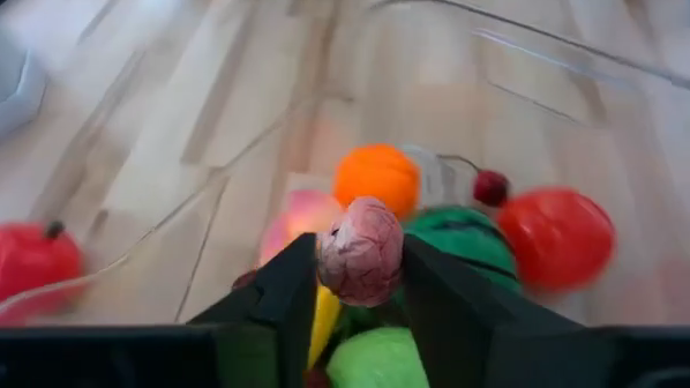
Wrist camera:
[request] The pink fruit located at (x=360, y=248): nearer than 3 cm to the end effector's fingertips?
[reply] Yep.
